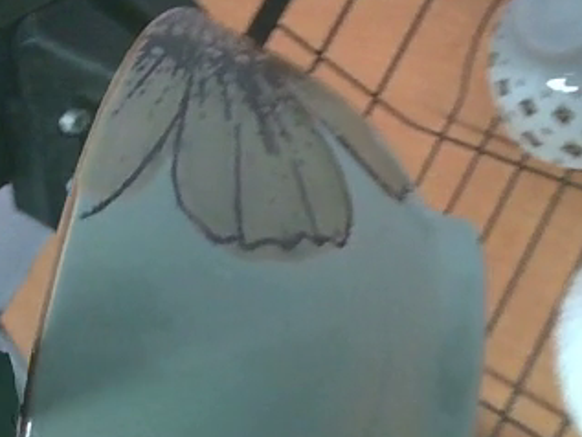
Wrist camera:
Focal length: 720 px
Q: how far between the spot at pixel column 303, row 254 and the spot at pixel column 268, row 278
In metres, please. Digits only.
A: 0.007
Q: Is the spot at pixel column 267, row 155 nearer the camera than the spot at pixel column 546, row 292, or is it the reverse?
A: spot at pixel column 267, row 155
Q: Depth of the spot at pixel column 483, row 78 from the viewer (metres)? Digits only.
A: 0.439
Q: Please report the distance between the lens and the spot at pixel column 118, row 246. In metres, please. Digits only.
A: 0.094
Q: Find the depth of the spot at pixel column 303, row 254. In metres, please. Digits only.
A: 0.105
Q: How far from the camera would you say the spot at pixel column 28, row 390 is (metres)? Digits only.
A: 0.089
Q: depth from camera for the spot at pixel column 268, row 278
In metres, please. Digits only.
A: 0.101
